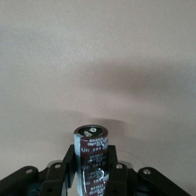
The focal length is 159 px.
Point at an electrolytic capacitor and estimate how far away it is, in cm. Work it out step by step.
Pixel: (92, 161)
Opposite edges: (76, 161), (107, 160)
Size in the image = sqrt((107 - 76)^2 + (161 - 160)^2) = 31 px
True size: about 2.6 cm
Distance from the camera = focal length * true size / size in the image = 159 * 2.6 / 31 = 13.3 cm
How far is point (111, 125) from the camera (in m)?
0.181
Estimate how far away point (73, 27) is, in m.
0.163
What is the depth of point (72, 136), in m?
0.189
